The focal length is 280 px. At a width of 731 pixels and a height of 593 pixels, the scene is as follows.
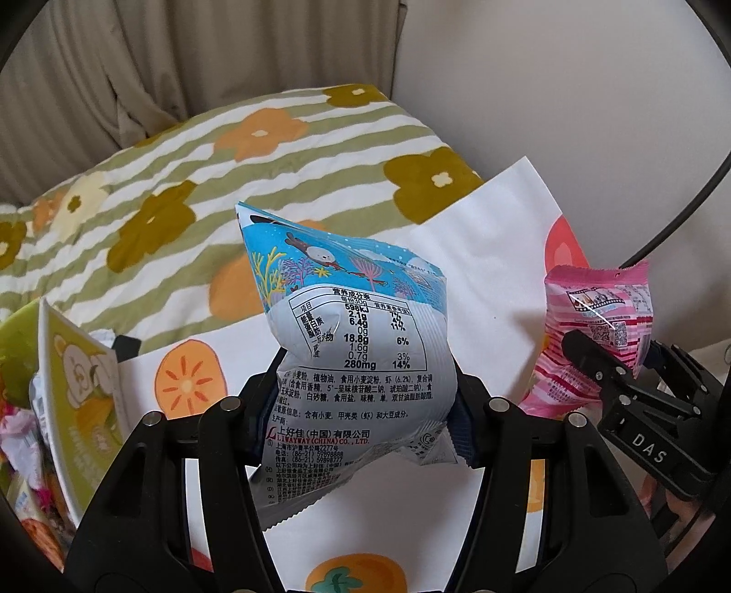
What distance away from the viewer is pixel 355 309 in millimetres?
86

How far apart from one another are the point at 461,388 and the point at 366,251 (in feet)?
0.213

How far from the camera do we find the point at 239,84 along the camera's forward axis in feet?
2.423

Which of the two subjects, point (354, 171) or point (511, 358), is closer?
point (511, 358)

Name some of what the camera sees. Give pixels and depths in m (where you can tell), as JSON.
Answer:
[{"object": "striped floral quilt", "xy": [228, 174], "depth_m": 0.624}, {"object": "pink bag", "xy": [594, 329]}]

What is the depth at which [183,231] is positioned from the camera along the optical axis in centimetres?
52.9

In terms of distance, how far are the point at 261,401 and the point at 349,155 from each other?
705 millimetres

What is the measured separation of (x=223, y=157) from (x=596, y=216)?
0.989 metres

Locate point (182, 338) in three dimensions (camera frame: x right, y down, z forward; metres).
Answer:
(-0.314, 0.075, 0.407)

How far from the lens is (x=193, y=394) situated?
21.5 centimetres

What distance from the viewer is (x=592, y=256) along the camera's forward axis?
0.520m

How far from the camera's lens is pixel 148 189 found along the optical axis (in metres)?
0.594

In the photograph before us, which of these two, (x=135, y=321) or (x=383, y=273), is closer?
(x=383, y=273)

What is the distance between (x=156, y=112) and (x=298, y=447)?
1.200 metres

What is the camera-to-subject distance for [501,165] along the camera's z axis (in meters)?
0.690

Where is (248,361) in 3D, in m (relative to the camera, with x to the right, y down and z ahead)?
(-0.105, 0.060, 0.234)

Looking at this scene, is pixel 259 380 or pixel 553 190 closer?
pixel 259 380

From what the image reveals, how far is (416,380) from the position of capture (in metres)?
0.086
